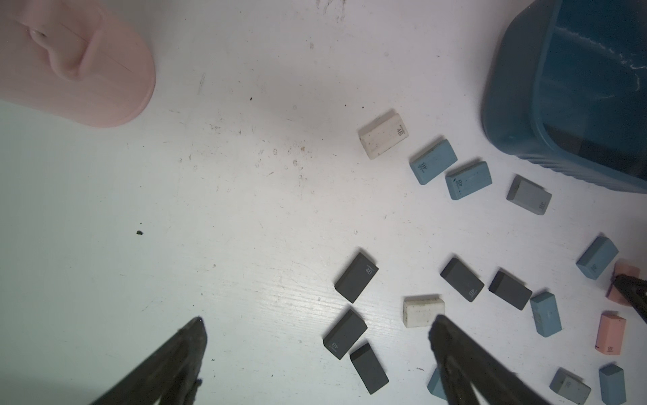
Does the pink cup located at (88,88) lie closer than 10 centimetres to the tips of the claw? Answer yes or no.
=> No.
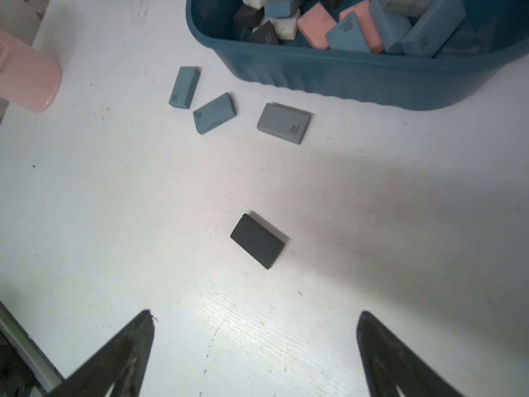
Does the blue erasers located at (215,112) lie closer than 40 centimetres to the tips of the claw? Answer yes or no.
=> Yes.
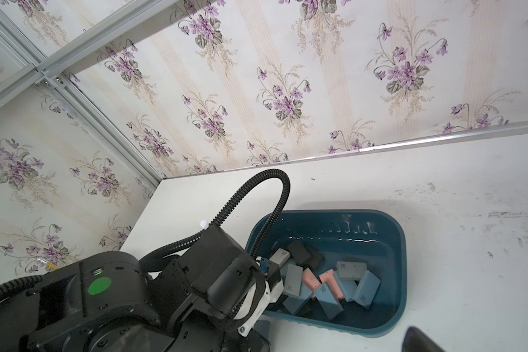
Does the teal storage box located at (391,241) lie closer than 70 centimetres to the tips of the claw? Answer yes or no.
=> Yes.
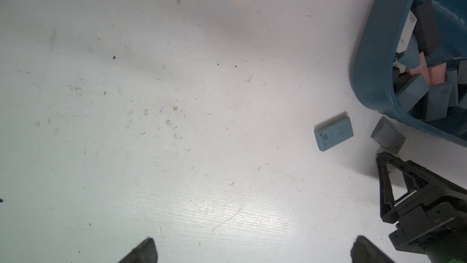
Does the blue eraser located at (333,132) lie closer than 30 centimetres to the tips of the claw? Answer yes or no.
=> Yes.
